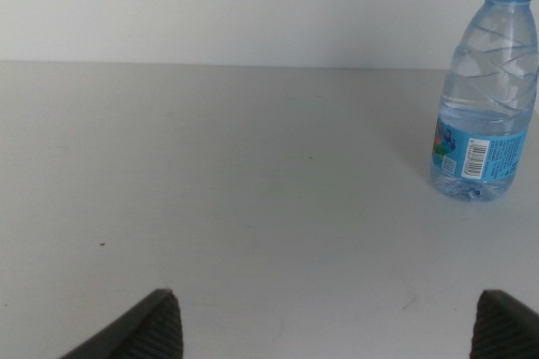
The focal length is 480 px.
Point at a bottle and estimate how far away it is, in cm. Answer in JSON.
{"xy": [491, 80], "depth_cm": 32.7}
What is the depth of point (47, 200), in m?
0.395
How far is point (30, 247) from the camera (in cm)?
35.2
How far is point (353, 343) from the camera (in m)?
0.288
